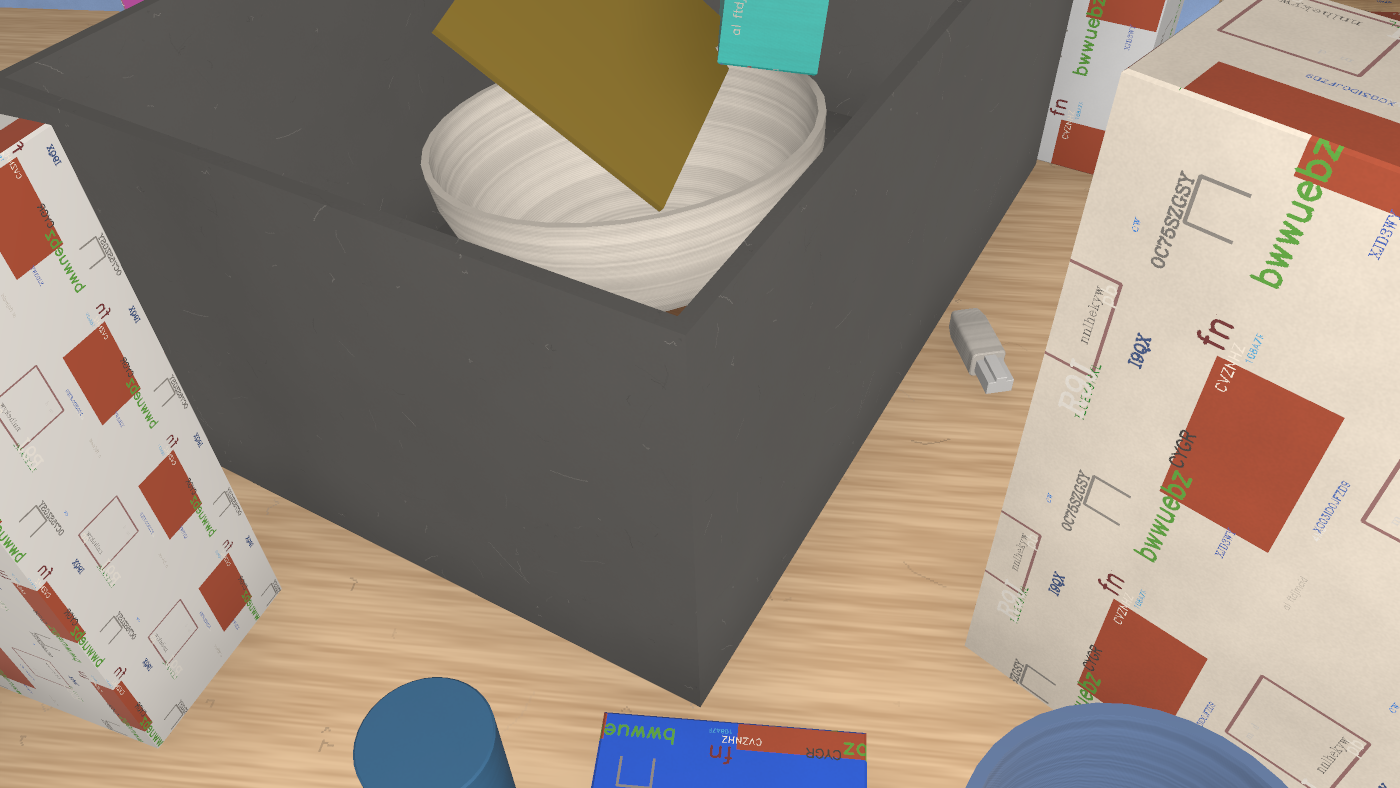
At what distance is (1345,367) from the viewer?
0.23 m

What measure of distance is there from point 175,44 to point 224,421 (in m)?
0.14

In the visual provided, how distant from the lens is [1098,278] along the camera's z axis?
0.861ft

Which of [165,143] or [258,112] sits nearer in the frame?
[165,143]

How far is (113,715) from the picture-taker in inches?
14.04

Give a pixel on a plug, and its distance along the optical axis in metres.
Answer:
(980, 349), 0.478 metres

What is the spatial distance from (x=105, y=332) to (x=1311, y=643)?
331 millimetres

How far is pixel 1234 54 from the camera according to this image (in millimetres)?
233

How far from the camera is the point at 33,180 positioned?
27.0 centimetres

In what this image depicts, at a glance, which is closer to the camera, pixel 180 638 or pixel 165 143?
pixel 165 143

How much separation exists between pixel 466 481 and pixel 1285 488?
0.23 metres

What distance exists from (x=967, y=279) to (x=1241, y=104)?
1.038 ft

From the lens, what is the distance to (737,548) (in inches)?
13.68

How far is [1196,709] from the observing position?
1.039 feet

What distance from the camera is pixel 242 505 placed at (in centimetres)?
44.1

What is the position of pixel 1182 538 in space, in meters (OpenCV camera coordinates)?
(0.127, 0.038, 0.286)

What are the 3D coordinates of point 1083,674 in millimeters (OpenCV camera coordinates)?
(122, 89, 346)

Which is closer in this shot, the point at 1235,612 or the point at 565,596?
the point at 1235,612
